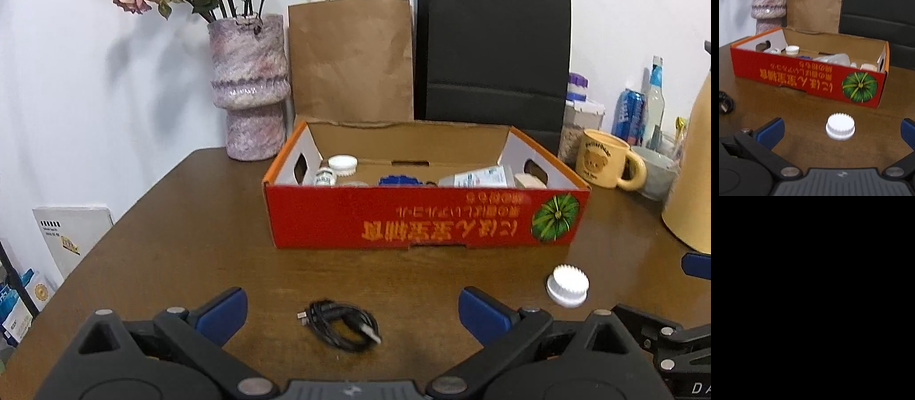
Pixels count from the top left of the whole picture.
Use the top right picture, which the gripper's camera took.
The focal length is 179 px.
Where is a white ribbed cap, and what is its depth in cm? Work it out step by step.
Location: (840, 126)
Endpoints: (825, 125), (854, 128)
Span in the image = √((854 − 825)² + (128 − 125)²) = 29 px
Actual span ≈ 4.1 cm
Depth = focal length × actual span / span in the image = 179 × 4.1 / 29 = 25.3 cm
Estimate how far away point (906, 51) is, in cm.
49.3
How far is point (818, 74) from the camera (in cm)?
30.5
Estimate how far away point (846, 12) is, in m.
0.491
